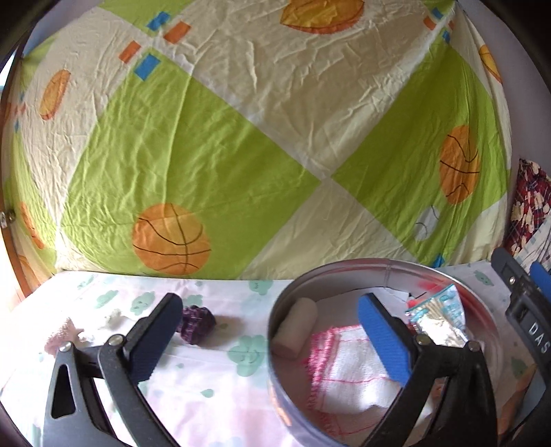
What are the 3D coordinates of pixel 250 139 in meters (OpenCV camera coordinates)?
(-0.025, -0.126, 0.254)

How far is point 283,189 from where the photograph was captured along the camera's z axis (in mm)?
291

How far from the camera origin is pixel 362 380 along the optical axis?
122mm

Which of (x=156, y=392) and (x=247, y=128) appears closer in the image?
(x=156, y=392)

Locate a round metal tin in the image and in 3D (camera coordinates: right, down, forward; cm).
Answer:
[344, 272], at (11.0, 5.4, 29.0)

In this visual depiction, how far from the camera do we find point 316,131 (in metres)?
0.256

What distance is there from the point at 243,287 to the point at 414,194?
1.121 ft

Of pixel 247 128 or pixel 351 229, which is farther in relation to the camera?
pixel 351 229

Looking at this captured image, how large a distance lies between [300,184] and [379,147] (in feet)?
0.461

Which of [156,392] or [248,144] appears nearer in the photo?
[156,392]

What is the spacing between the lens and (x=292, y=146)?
26.3cm

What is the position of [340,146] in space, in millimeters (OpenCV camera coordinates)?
(99, -124, 262)

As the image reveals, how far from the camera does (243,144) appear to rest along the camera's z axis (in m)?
0.256

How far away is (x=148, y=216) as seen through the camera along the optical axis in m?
0.295

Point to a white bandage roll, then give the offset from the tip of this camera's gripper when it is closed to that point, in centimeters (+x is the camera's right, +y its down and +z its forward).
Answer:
[296, 327], offset (3.1, 6.7, 8.6)

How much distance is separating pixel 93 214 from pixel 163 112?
230 millimetres

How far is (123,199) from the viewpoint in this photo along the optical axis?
28.1 centimetres

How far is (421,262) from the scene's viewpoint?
348mm

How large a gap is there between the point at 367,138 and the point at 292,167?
0.401 ft
